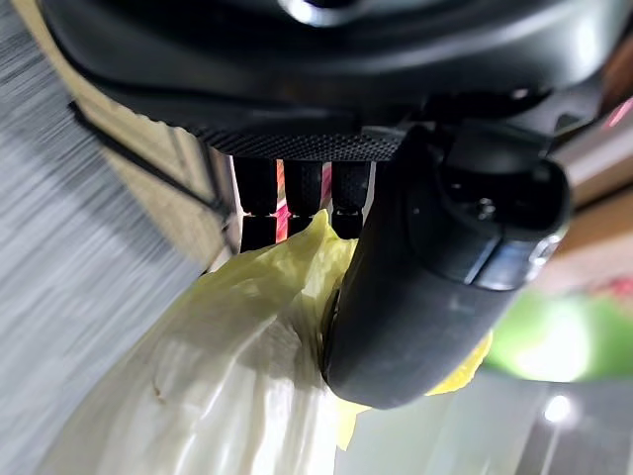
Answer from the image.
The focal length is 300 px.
What is the depth value of the point at (x=315, y=197) in millimetres? -> 143
What is the depth value of the point at (x=394, y=381) in millimetres? -> 71
What is the depth value of the point at (x=103, y=395) in millimetres? -> 75
What is the depth value of the point at (x=123, y=402) in millimetres? -> 70
What is the depth value of the point at (x=378, y=345) in millimetres? -> 65
